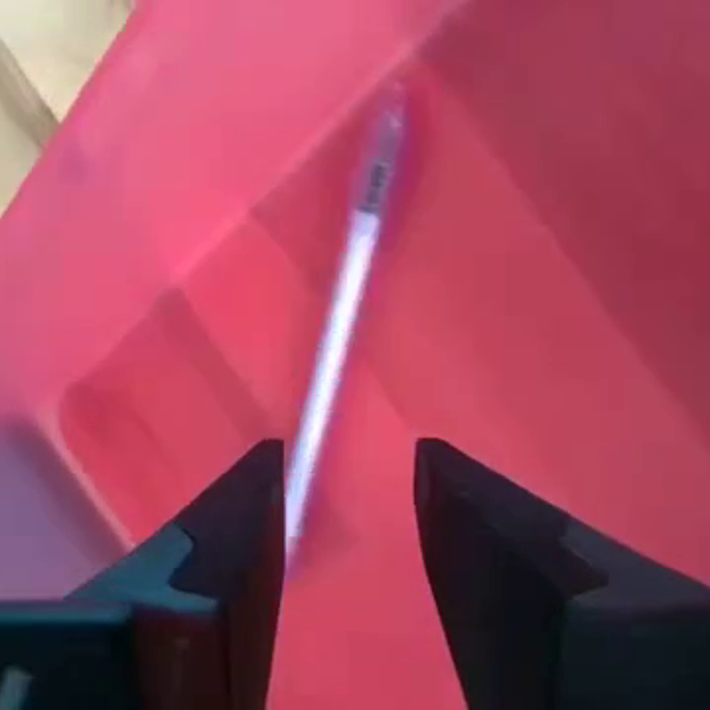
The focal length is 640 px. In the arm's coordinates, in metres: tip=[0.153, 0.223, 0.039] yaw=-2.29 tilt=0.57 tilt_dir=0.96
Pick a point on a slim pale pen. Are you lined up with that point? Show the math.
Slim pale pen: pixel (342, 314)
Spot straight below the gripper: (448, 373)
Gap right in the picture ≈ -0.026 m
Gap up in the picture ≈ 0.009 m
Picture right, in the arm's axes = (cos(yaw), sin(yaw)) = (cos(-2.29), sin(-2.29)) = (-0.659, -0.752)
Picture up, in the arm's axes = (-sin(yaw), cos(yaw)) = (0.752, -0.659)
Move = gap right × picture right + gap up × picture up = -0.026 × (-0.659, -0.752) + 0.009 × (0.752, -0.659) = (0.024, 0.014) m
Target = tip + move = (0.153, 0.223) + (0.024, 0.014) = (0.177, 0.237) m
Length of the move = √(0.024² + 0.014²) = 0.028 m
Lined up (within 0.02 m)? 0.028 ≥ 0.02, so no
